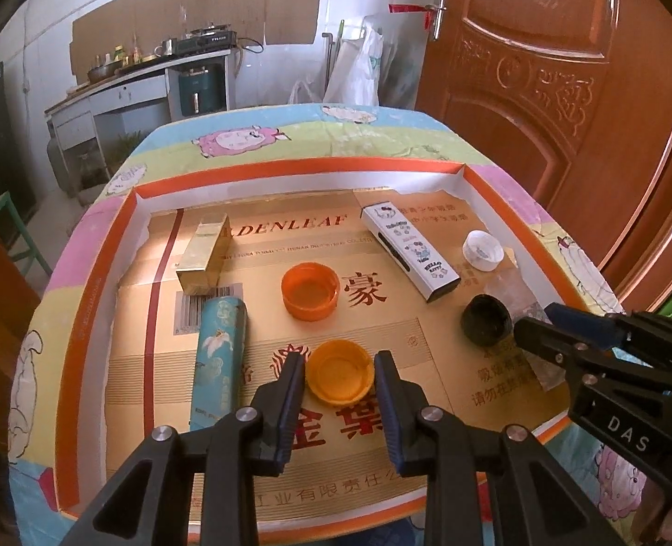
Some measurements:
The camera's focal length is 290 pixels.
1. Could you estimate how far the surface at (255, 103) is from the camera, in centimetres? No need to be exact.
161 centimetres.
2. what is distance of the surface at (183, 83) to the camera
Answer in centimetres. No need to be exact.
113 centimetres.
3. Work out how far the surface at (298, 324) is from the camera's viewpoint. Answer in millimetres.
145 millimetres.
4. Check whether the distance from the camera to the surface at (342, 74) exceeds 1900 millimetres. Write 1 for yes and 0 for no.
0
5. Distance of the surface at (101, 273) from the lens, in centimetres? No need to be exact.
13 centimetres.
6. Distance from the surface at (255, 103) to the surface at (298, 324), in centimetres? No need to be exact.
194 centimetres.
